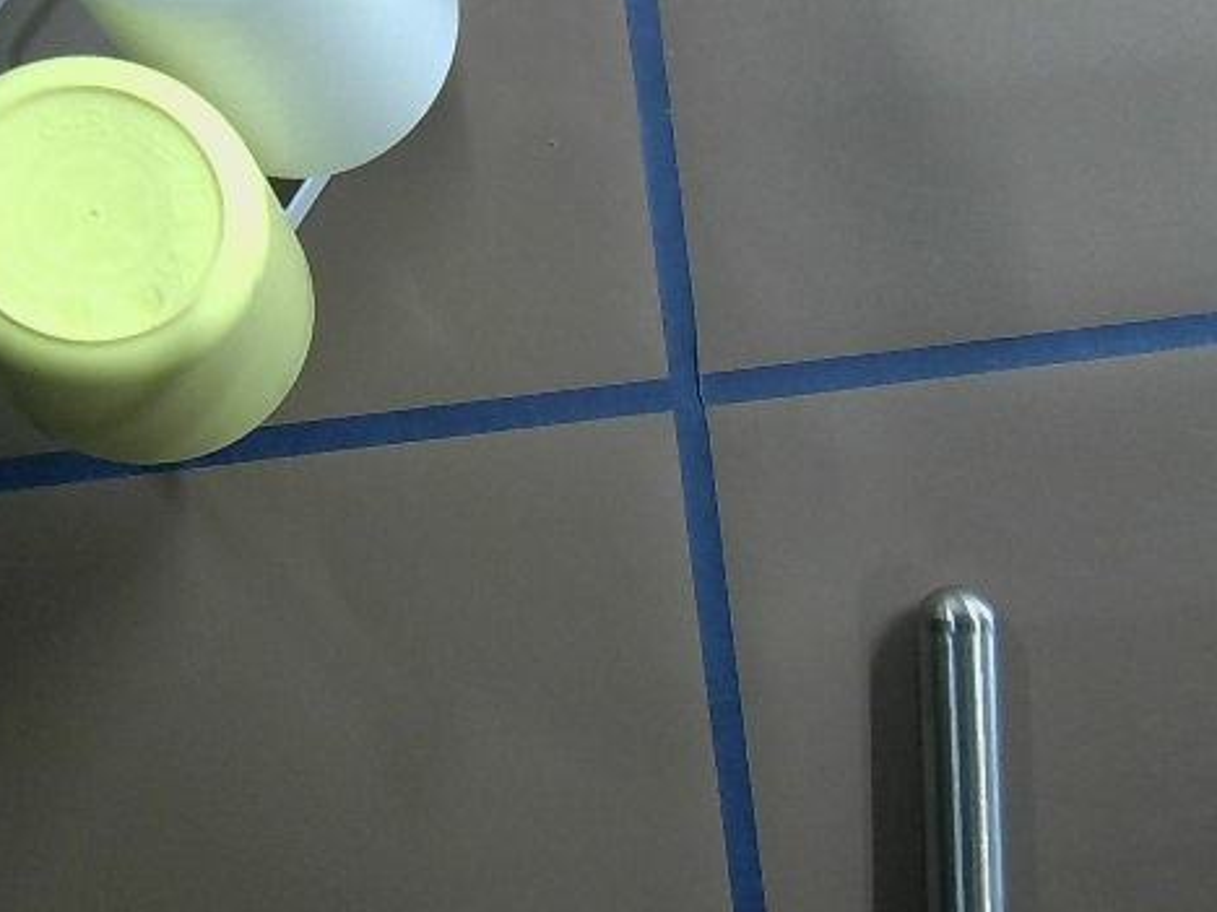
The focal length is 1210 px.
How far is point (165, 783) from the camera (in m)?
0.362
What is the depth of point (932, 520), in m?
0.366
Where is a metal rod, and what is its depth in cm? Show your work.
Position in the image: (963, 650)
Edge pixels: (940, 835), (1005, 833)
Apparent span = sqrt((1005 - 940)^2 + (835 - 833)^2) = 65 px
Physical span ≈ 1.9 cm
Depth = focal length * physical span / apparent span = 1210 * 1.9 / 65 = 35.4 cm
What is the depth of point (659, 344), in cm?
36.3
